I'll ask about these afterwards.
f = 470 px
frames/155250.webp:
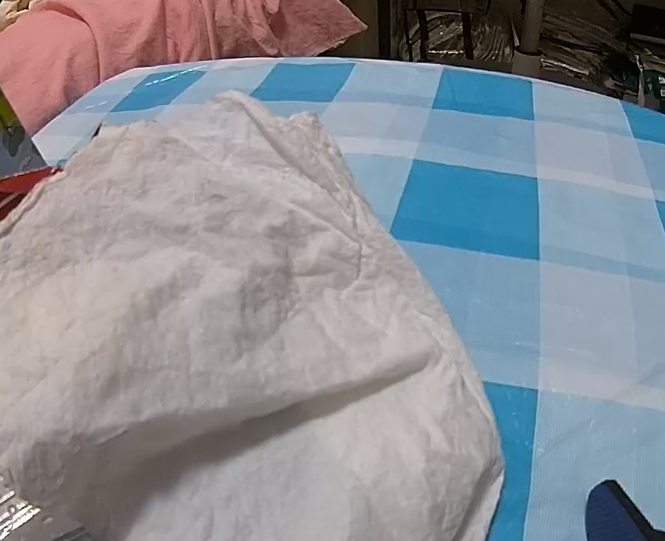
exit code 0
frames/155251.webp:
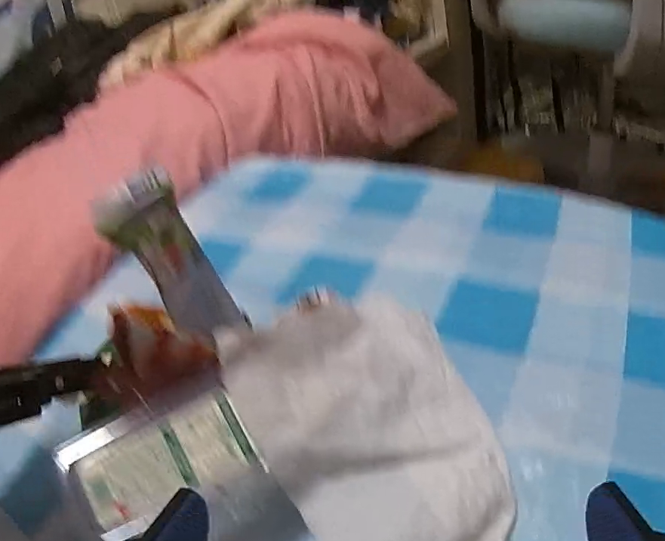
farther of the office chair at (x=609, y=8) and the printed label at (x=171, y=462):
The office chair.
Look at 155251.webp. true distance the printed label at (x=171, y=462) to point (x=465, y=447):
5 inches.
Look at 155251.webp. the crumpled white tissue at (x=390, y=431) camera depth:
7 inches.
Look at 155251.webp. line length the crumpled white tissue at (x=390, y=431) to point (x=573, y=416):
4 inches.
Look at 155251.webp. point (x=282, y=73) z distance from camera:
24 inches.
